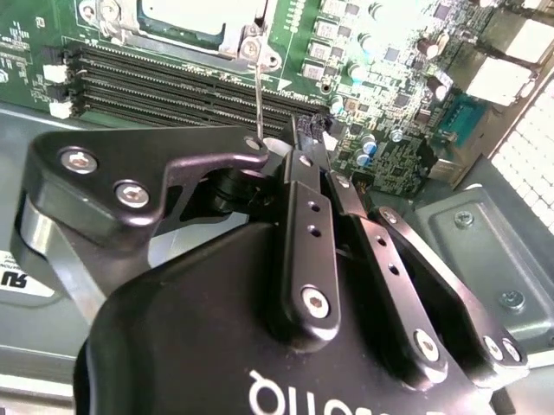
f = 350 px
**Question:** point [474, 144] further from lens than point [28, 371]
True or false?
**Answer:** True

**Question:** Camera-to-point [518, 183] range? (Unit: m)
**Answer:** 0.151

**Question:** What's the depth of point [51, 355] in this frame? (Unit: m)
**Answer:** 0.104

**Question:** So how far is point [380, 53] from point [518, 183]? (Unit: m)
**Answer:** 0.091

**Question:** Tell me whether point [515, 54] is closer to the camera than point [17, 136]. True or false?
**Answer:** True

